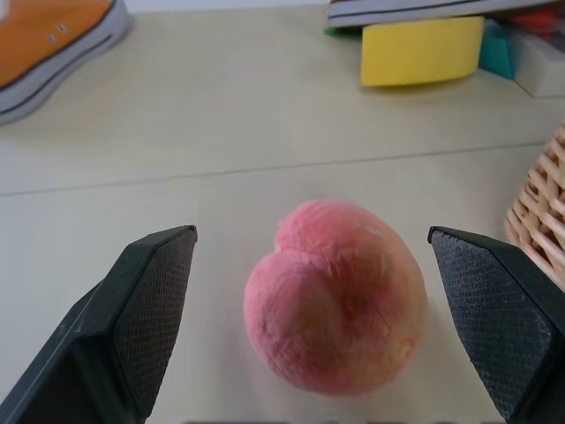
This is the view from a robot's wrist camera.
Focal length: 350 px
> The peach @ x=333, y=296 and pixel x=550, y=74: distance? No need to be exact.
around 34 centimeters
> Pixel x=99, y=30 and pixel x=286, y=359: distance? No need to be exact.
around 45 centimeters
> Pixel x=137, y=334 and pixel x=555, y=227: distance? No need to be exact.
around 17 centimeters
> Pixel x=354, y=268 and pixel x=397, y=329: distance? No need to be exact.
around 2 centimeters
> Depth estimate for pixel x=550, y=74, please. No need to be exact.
around 31 centimeters
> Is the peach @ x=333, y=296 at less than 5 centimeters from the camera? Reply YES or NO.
NO
